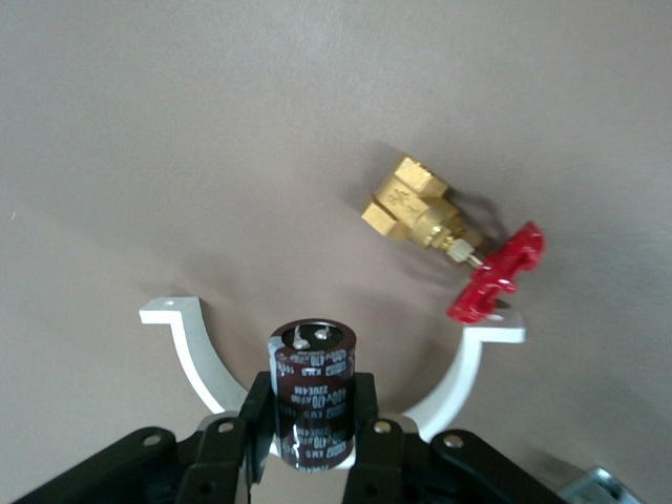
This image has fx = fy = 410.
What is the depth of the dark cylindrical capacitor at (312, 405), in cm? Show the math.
True span ≈ 5.3 cm
Opposite edges: (312, 319), (312, 471)
Span in pixels = 471 - 319 = 152 px
Distance from the camera = focal length * true span / span in pixels = 410 * 5.3 / 152 = 14.3 cm
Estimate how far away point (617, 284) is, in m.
0.189
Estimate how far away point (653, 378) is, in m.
0.198
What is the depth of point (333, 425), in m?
0.140
